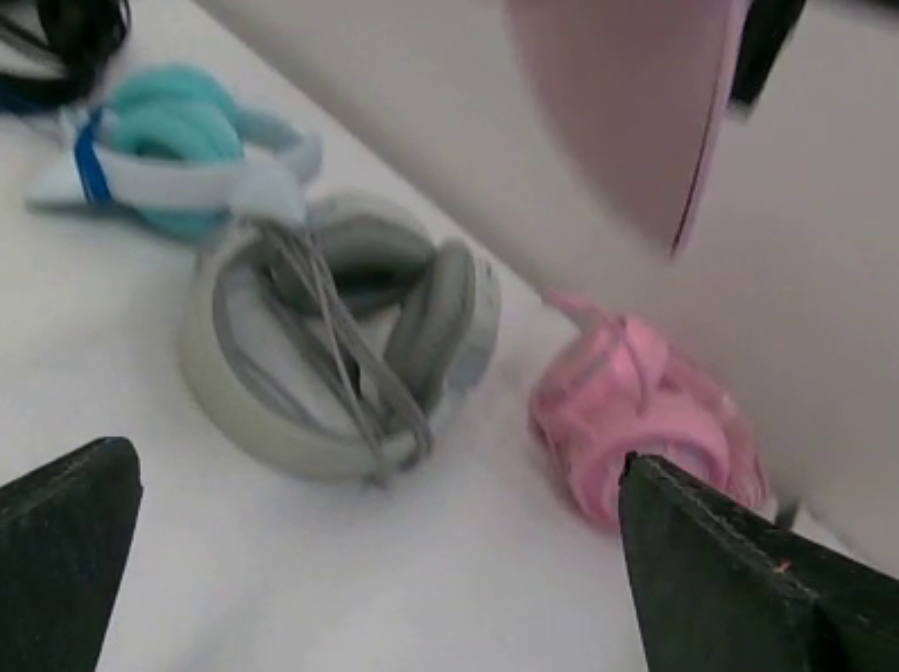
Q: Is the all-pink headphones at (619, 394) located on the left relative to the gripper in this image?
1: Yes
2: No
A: 2
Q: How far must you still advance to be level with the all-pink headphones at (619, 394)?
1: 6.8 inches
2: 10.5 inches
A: 2
